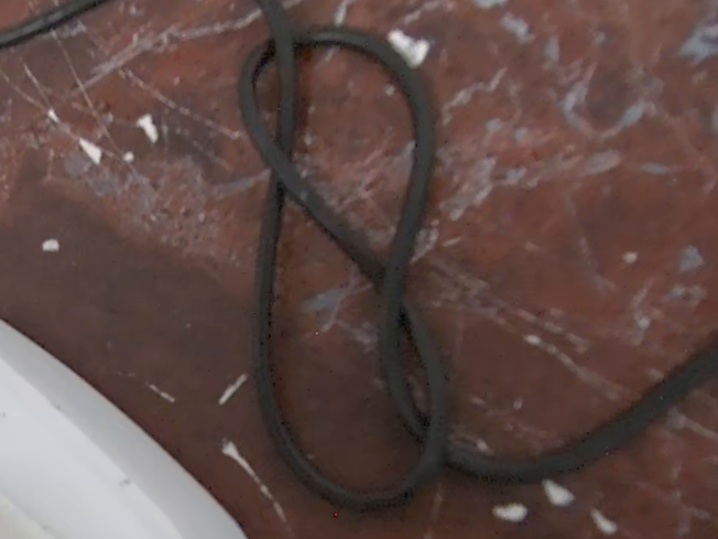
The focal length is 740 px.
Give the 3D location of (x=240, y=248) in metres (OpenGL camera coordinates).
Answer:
(-0.020, 0.003, -0.123)

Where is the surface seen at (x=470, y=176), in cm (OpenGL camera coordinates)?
(1.4, 1.2, -12.1)

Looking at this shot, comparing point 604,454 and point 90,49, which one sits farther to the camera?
point 90,49

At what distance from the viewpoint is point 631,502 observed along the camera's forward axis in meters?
0.11

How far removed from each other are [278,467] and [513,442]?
3.3 cm

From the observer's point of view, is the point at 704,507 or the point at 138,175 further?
the point at 138,175

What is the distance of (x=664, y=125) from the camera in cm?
12.0

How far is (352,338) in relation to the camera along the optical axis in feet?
0.39

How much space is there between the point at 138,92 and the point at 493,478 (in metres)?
0.08

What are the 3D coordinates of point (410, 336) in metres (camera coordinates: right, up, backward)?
(0.006, -0.010, -0.116)

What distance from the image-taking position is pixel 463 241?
0.391 feet

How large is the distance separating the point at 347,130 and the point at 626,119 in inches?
1.44

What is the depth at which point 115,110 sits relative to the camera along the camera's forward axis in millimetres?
132

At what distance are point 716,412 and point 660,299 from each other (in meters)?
0.01

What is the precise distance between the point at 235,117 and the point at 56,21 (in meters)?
0.04

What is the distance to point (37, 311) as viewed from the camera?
12.5 centimetres

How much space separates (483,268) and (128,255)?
0.184 ft

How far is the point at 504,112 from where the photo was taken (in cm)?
12.3

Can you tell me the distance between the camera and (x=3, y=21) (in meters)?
0.14

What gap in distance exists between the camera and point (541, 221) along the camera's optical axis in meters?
0.12
